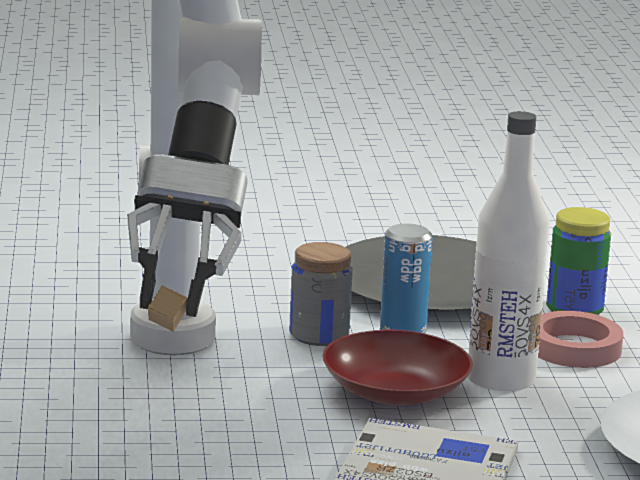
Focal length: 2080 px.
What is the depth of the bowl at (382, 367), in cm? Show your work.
Real span ≈ 15.5 cm
Opposite edges: (327, 367), (471, 367)
Span in the image = 471 - 327 = 144 px
Depth = focal length * real span / span in the image = 2080 * 15.5 / 144 = 223.9 cm
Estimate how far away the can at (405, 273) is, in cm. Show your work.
Real span ≈ 11.9 cm
Opposite edges: (402, 329), (409, 223)
Span in the image = sqrt((409 - 402)^2 + (329 - 223)^2) = 106 px
Depth = focal length * real span / span in the image = 2080 * 11.9 / 106 = 233.5 cm
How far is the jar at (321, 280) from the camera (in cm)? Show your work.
Real span ≈ 11.7 cm
Opposite edges: (319, 345), (323, 242)
Span in the image = sqrt((323 - 319)^2 + (345 - 242)^2) = 103 px
Depth = focal length * real span / span in the image = 2080 * 11.7 / 103 = 236.3 cm
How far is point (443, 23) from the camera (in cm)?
371.6
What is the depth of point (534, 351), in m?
2.253
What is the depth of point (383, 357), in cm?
229.1
